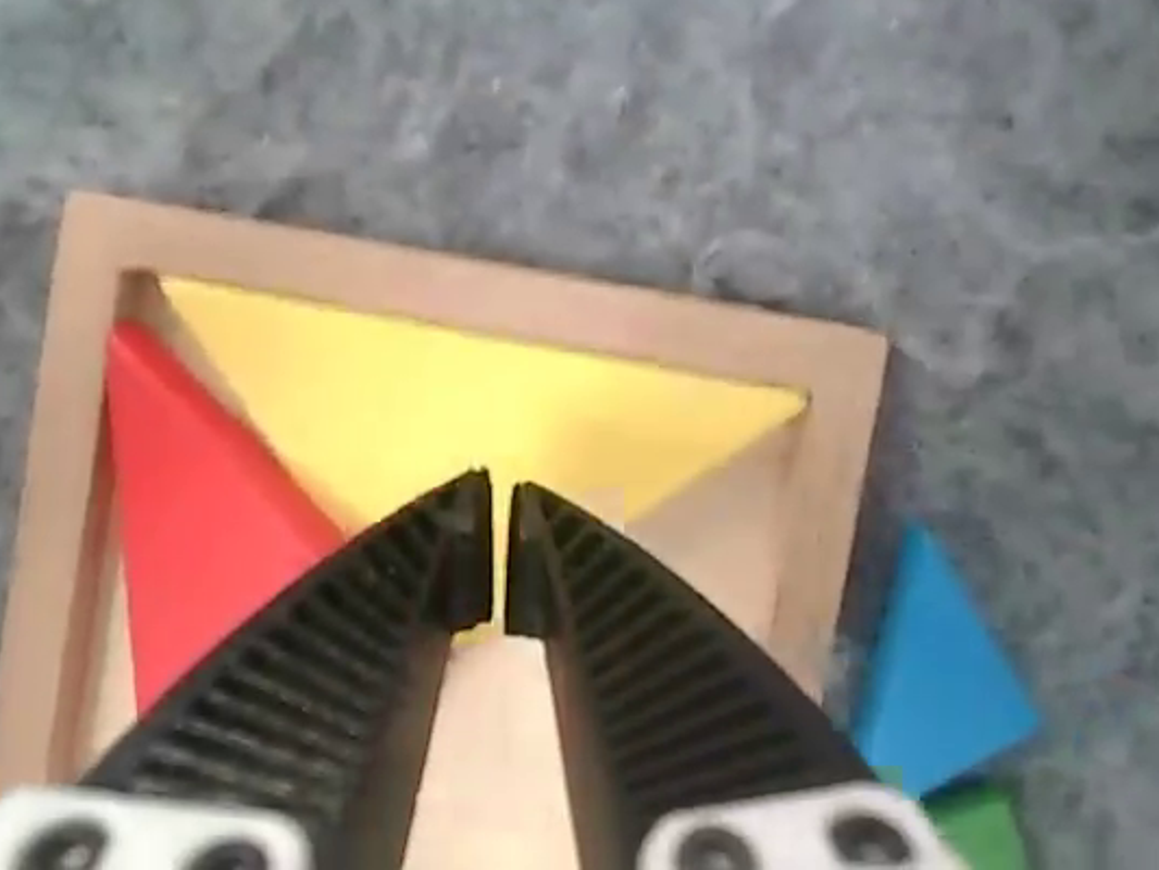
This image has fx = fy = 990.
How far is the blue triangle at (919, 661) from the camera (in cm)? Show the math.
Actual span ≈ 2.0 cm
Opposite edges: (864, 694), (984, 623)
Span in pixels = √((984 - 864)² + (694 - 623)²) = 139 px
Depth = focal length × actual span / span in pixels = 990 × 2.0 / 139 = 14.2 cm
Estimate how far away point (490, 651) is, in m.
0.148
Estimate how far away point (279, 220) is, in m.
0.153
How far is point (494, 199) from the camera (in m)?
0.151
